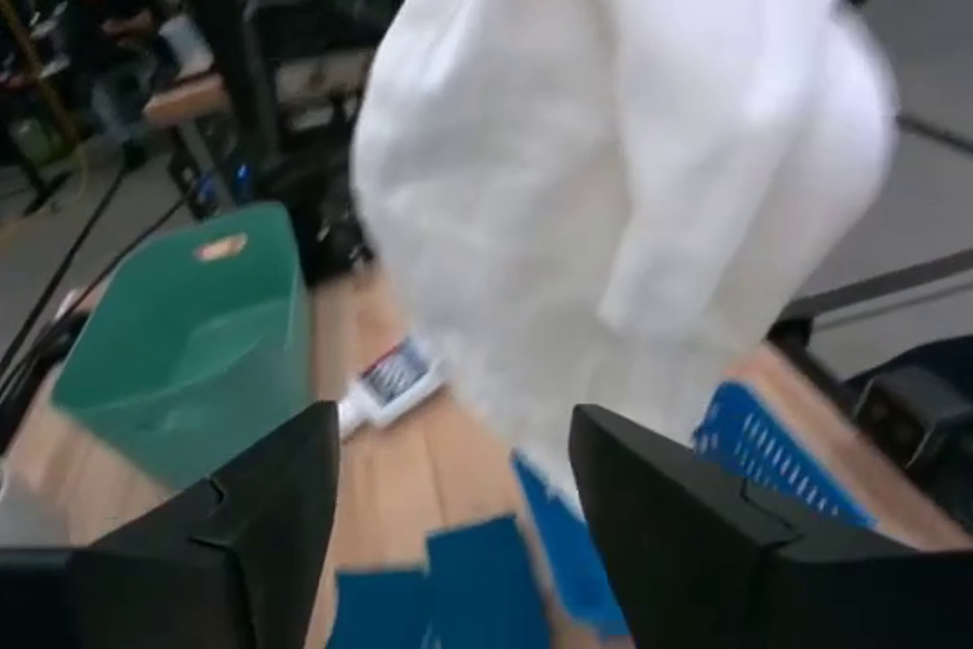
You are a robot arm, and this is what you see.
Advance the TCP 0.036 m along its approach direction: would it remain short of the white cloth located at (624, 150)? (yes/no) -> Yes.
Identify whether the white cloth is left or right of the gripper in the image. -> Right.
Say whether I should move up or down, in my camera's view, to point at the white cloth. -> Up.
